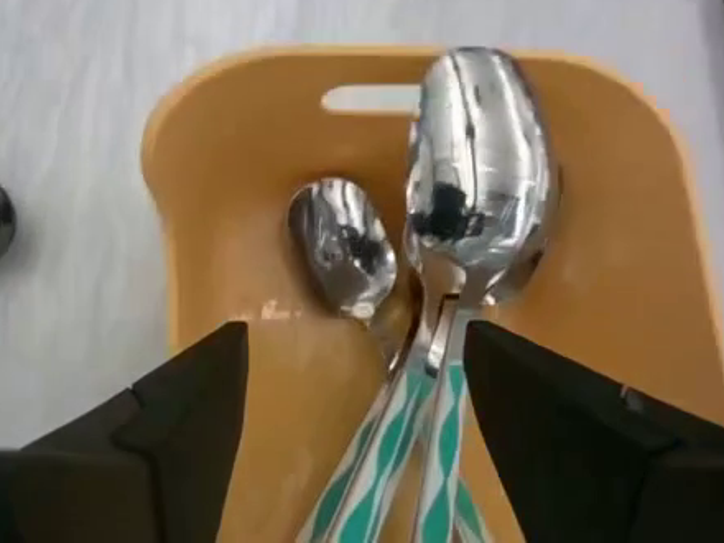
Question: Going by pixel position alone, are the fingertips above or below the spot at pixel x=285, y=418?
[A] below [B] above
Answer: B

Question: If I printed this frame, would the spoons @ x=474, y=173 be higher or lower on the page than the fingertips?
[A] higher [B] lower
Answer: A

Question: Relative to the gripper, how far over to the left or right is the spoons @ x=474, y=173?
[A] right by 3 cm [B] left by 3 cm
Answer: A

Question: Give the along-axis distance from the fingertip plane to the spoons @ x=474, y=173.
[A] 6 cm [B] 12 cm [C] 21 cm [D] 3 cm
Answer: D

